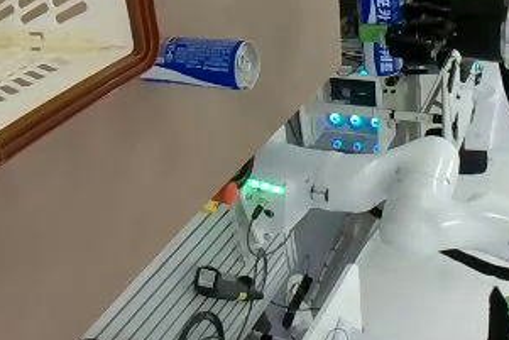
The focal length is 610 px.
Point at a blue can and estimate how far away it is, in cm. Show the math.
Position in the image: (200, 63)
Endpoints: (199, 85), (202, 38)
Span in pixels = √((202 - 199)² + (85 - 38)²) = 47 px
Real span ≈ 5.0 cm
Distance from the camera = focal length × real span / span in pixels = 610 × 5.0 / 47 = 64.9 cm
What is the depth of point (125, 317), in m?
0.93
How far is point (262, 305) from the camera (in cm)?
135.8
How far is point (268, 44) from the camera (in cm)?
92.7
